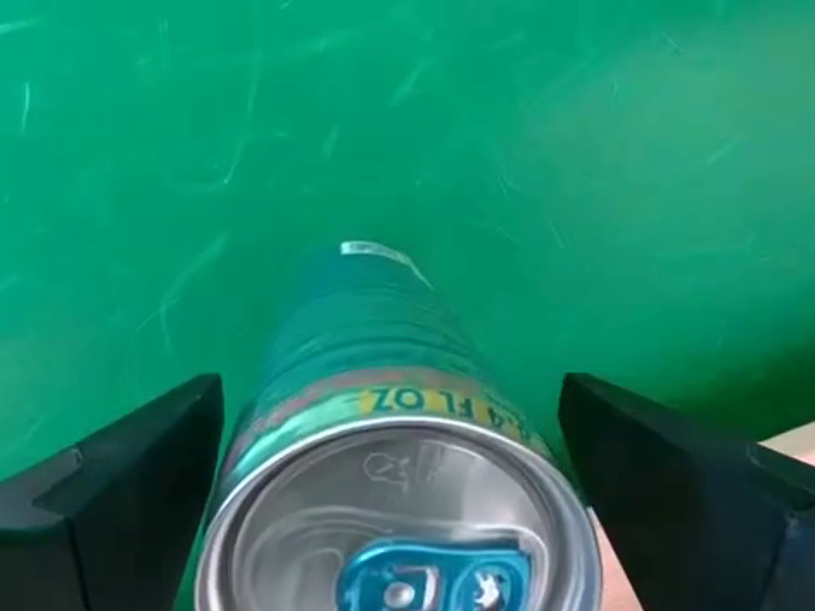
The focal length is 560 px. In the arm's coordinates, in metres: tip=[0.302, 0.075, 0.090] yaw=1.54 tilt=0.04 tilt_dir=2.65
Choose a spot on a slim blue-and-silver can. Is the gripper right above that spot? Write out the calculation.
Slim blue-and-silver can: pixel (391, 370)
Going straight down, the gripper lands at: (408, 407)
Gap right in the picture ≈ -0.004 m
Gap up in the picture ≈ 0.016 m
Picture right, in the arm's axes = (cos(yaw), sin(yaw)) = (cos(1.54), sin(1.54)) = (0.031, 1.000)
Picture up, in the arm's axes = (-sin(yaw), cos(yaw)) = (-1.000, 0.031)
Move = gap right * picture right + gap up * picture up = -0.004 * (0.031, 1.000) + 0.016 * (-1.000, 0.031) = (-0.016, -0.004) m
New position = tip + move = (0.302, 0.075) + (-0.016, -0.004) = (0.286, 0.071) m
Distance to move = sqrt((-0.016)^2 + (-0.004)^2) = 0.016 m
Lined up (within 0.02 m)? 0.016 < 0.02, so yes
